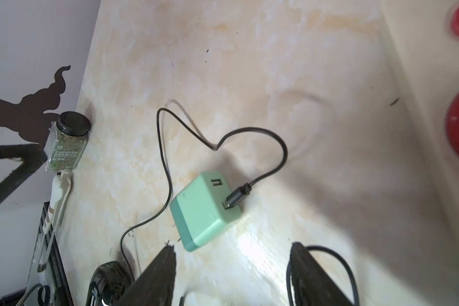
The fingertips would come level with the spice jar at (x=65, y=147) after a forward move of 22.5 cm.
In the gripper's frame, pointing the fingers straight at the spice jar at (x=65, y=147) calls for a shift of 28.2 cm to the left and 6.0 cm down.
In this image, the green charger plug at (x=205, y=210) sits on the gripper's left.
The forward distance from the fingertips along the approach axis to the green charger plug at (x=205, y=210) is 4.1 cm.
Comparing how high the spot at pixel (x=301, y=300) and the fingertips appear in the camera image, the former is lower.
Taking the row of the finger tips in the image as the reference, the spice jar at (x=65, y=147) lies above it.
